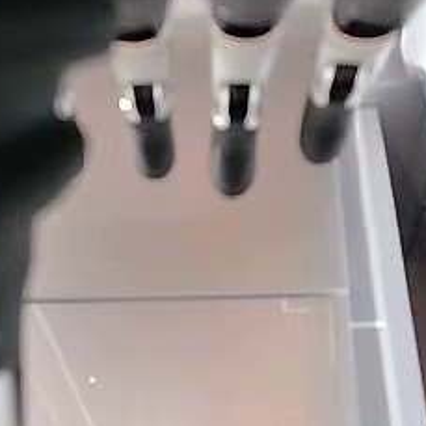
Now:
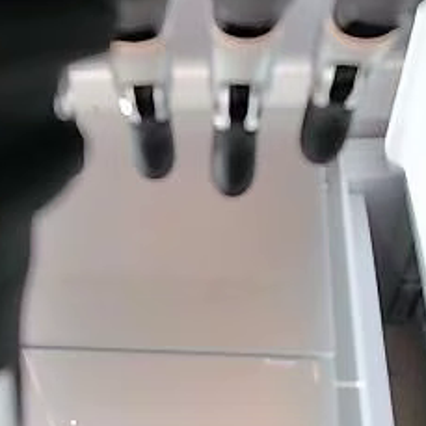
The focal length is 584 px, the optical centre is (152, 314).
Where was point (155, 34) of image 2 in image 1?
on the gripper
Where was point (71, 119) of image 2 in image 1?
on the gripper
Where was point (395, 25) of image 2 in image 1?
on the gripper
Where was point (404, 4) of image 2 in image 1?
on the gripper
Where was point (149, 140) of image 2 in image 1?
on the gripper
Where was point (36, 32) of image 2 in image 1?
on the gripper
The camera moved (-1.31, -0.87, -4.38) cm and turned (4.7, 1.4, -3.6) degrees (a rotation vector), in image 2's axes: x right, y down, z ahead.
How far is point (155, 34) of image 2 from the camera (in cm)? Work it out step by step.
Same point in image 1: it moves with the camera, so can't triangulate
Depth by eye ≈ 15.1 cm
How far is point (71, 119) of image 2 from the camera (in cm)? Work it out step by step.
Same point in image 1: it moves with the camera, so can't triangulate
Depth by eye ≈ 6.6 cm
